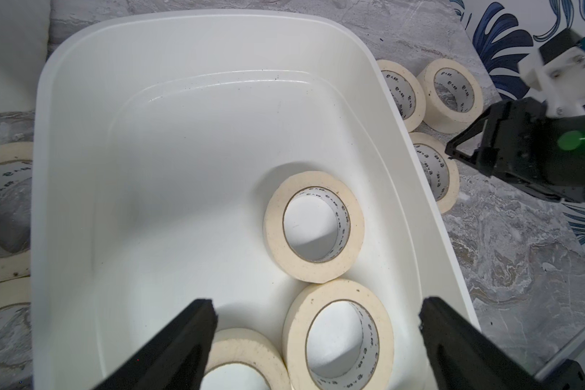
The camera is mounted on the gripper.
hmm, the shallow off-white plastic storage box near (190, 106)... left of my hand or right?

Left.

What's the lateral misalignment of the tape roll near (358, 386) relative to the jaws (inches)?

1.6 in right.

Camera-to-tape roll near (358, 386) range (inches)?

9.6 in.

